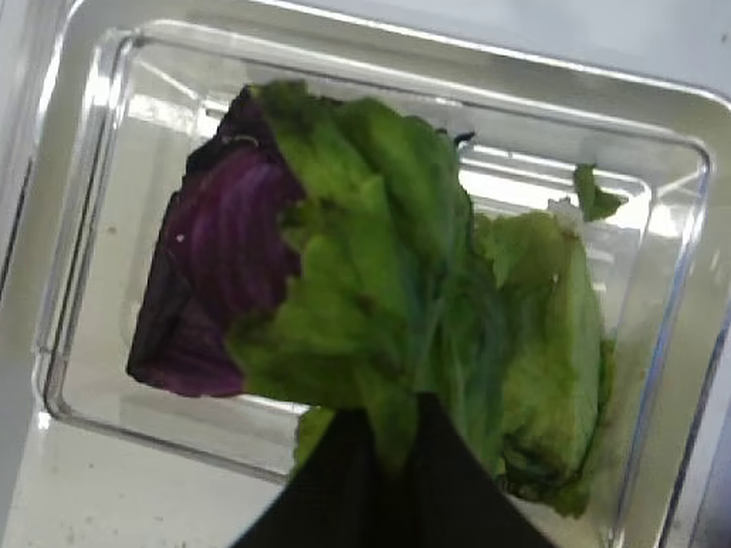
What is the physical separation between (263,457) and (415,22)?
17.9 cm

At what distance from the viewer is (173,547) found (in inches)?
11.33

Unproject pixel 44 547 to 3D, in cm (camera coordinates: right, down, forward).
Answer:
(-13.4, 11.4, 30.1)

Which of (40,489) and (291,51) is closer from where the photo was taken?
(291,51)

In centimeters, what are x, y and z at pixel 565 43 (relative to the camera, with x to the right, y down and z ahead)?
(7.3, -8.4, 25.0)

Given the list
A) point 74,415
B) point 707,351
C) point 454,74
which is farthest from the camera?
point 74,415

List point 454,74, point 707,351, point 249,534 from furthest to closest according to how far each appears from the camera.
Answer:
point 454,74
point 707,351
point 249,534

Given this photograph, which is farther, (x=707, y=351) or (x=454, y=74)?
(x=454, y=74)

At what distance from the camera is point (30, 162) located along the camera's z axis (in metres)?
0.286

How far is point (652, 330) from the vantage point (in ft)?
0.809

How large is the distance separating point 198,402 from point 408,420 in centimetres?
20.1

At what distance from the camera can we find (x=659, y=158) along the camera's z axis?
244 mm

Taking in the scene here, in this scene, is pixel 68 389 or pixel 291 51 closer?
pixel 291 51

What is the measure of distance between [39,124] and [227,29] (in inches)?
3.30

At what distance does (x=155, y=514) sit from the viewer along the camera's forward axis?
11.39 inches

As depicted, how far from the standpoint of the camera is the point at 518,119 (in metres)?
0.254

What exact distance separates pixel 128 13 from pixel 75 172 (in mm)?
68

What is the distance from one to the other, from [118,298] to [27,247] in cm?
4.4

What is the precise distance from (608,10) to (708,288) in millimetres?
106

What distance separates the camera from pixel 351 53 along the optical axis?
0.877 feet

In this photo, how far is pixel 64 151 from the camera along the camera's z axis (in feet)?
0.951

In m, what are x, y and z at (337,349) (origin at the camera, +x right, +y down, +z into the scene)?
(-0.004, 0.011, 0.102)

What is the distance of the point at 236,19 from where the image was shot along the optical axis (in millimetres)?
274
